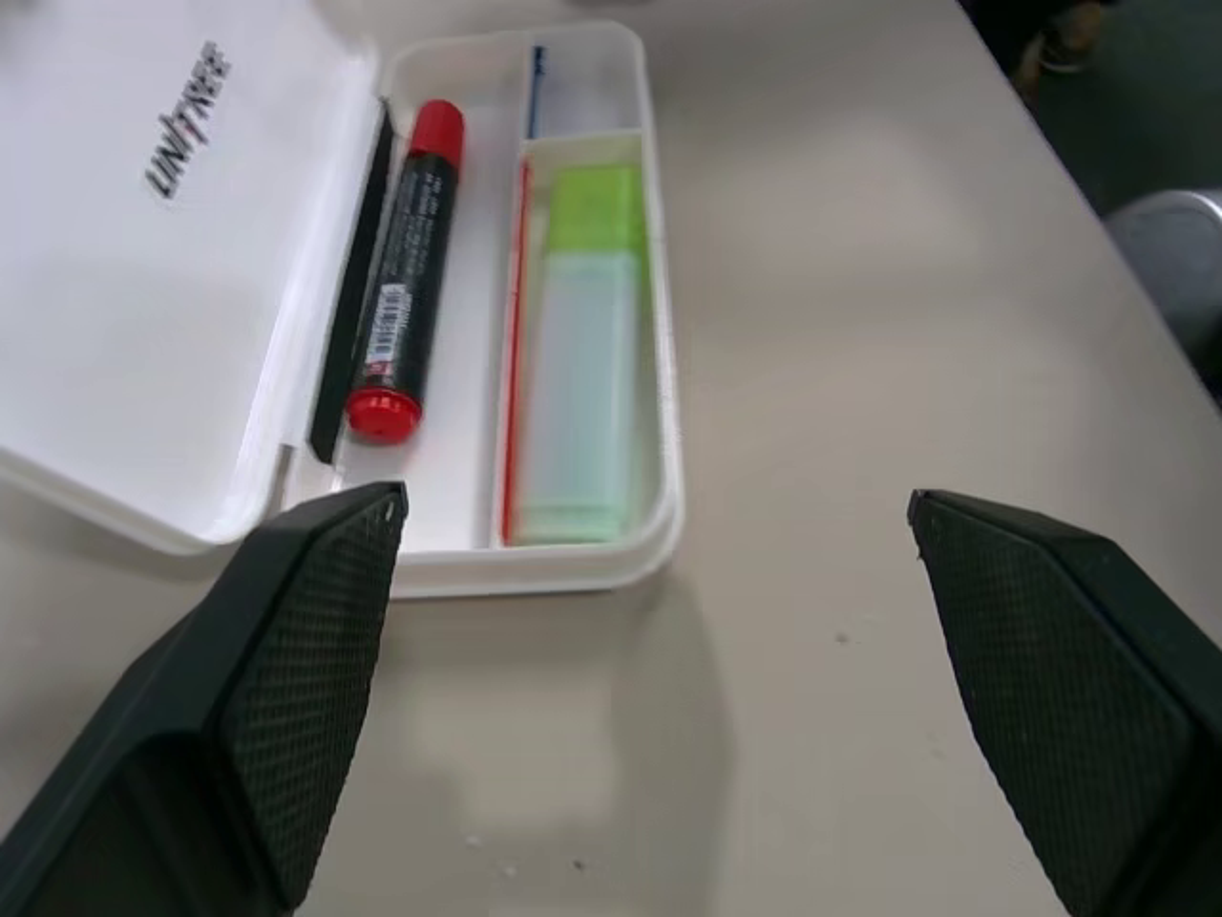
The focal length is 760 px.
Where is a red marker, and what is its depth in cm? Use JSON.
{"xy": [394, 270], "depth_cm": 20.1}
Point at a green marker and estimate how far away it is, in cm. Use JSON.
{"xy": [583, 356], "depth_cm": 18.7}
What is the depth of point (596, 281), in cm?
19.7
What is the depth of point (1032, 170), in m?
0.223
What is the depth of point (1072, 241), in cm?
20.7
